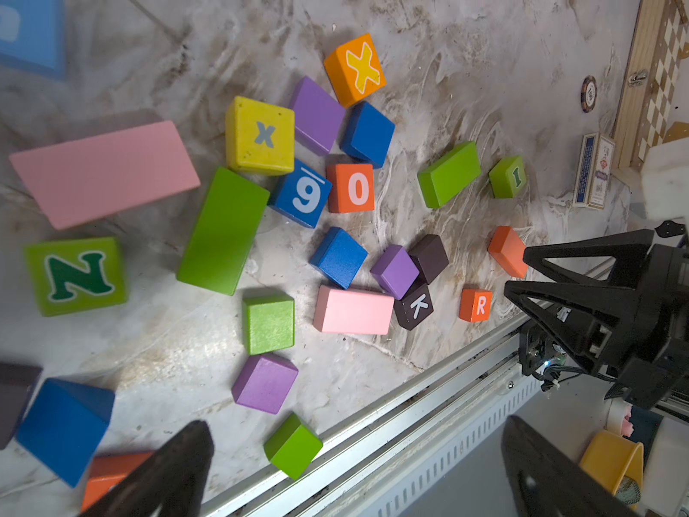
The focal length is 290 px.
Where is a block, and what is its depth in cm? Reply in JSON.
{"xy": [215, 255], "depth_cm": 15.6}
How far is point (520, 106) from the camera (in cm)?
30.5
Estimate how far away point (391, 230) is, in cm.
23.7
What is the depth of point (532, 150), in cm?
33.0
